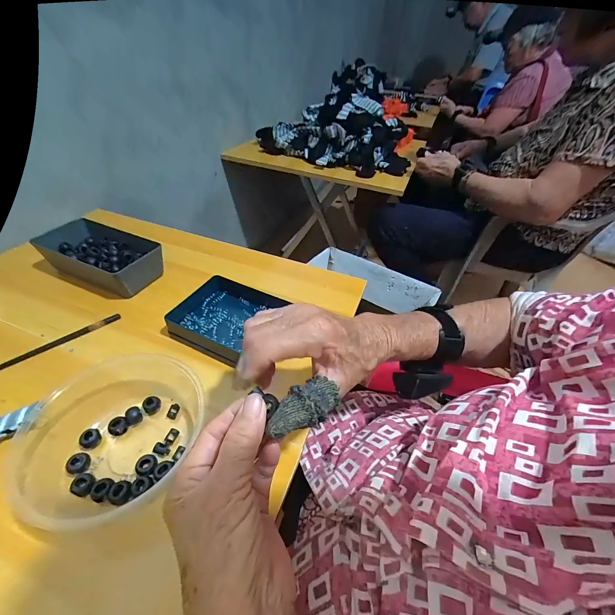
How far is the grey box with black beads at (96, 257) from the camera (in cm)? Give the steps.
Endpoints: (39, 235), (159, 277)
Actual size ≈ 20.1 cm
Apparent size = sqrt((159 - 39)^2 + (277 - 235)^2) = 127 px
Focal length ≈ 290 px
Distance from the camera = focal length * actual size / apparent size = 290 * 20.1 / 127 = 45.9 cm
